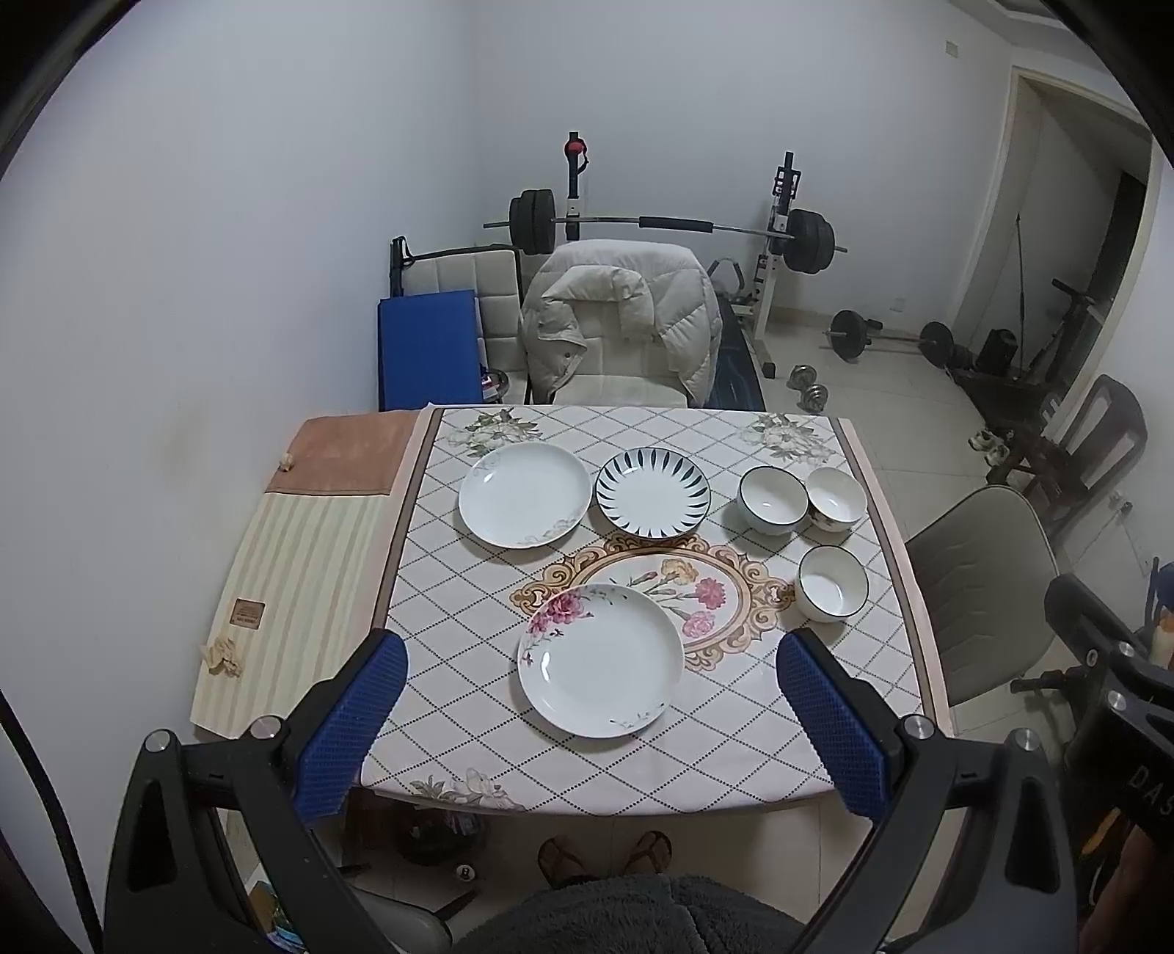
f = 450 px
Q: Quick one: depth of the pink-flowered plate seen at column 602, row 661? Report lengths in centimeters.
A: 53.2 cm
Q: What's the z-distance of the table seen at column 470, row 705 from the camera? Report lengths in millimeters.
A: 496 mm
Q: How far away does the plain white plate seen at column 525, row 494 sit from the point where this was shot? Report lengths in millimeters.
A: 698 mm
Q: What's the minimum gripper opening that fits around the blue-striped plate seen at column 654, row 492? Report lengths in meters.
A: 0.182 m
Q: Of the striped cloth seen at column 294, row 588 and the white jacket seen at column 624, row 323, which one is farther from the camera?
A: The white jacket
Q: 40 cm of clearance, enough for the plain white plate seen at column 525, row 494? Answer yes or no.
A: Yes
